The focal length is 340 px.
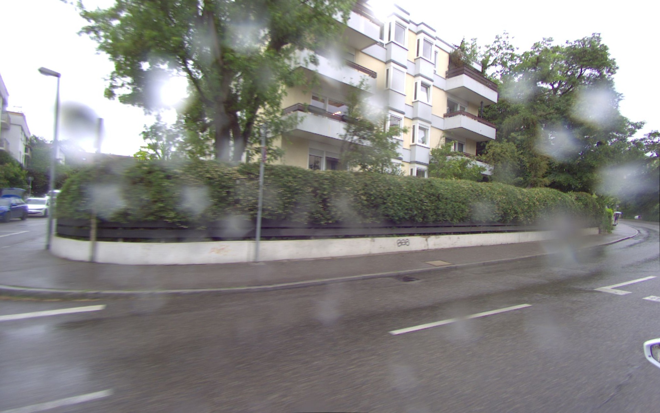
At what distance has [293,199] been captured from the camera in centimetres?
867

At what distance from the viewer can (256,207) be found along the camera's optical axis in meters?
8.14

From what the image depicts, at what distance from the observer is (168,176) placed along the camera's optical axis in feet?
27.6

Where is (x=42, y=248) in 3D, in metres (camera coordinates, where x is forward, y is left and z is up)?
(9.46, 8.11, -1.07)

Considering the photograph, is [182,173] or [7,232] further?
[7,232]

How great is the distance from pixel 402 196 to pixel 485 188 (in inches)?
204

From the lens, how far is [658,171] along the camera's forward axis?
64.8 m

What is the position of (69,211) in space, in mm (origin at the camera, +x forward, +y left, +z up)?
(7983, 6192, -65)

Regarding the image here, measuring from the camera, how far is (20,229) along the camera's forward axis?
15183mm

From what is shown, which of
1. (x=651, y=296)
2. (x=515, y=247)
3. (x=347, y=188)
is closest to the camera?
(x=651, y=296)

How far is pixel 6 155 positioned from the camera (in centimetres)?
3600

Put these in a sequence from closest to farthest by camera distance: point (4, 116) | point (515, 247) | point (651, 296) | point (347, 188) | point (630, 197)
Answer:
point (651, 296), point (347, 188), point (515, 247), point (4, 116), point (630, 197)

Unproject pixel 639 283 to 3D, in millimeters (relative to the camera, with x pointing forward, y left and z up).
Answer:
(7444, -6753, -1580)

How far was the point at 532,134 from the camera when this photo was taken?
21.0m

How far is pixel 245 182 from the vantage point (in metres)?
8.02

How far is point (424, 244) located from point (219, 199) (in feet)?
22.9

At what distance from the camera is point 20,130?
137ft

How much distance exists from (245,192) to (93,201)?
130 inches

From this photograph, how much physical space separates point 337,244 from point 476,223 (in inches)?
283

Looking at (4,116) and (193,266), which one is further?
(4,116)

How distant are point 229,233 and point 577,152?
29.7 meters

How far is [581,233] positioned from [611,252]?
358 inches
